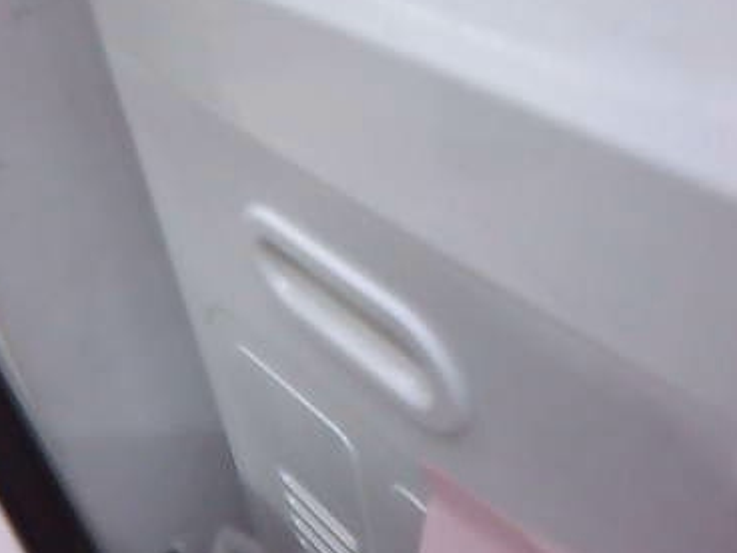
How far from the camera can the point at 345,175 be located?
206 millimetres

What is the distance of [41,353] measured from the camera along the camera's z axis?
0.369 m

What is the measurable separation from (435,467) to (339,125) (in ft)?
0.341

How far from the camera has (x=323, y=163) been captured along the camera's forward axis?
210 mm

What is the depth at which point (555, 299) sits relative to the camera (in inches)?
6.67

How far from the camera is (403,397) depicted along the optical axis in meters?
0.241

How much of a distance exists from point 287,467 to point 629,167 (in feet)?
0.848

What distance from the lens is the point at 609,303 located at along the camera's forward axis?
0.519ft

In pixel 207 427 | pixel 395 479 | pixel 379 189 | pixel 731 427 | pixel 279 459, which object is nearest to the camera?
pixel 731 427

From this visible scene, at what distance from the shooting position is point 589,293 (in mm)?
161

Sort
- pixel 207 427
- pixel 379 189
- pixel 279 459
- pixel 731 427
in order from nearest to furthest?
1. pixel 731 427
2. pixel 379 189
3. pixel 279 459
4. pixel 207 427

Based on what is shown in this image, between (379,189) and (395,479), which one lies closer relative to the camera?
(379,189)

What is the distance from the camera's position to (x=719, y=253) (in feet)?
0.441

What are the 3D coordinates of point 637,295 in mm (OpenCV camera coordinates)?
(43, 3, 152)

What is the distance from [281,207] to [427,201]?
65mm

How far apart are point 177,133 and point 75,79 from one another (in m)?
0.069

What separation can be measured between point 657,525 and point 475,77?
0.092m

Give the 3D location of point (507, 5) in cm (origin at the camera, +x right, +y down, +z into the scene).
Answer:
(2.5, -4.8, 16.1)

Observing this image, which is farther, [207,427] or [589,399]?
[207,427]

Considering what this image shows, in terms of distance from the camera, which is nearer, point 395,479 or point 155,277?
point 395,479

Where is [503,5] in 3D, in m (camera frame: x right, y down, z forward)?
(0.024, -0.048, 0.162)

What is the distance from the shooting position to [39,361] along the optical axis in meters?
0.371
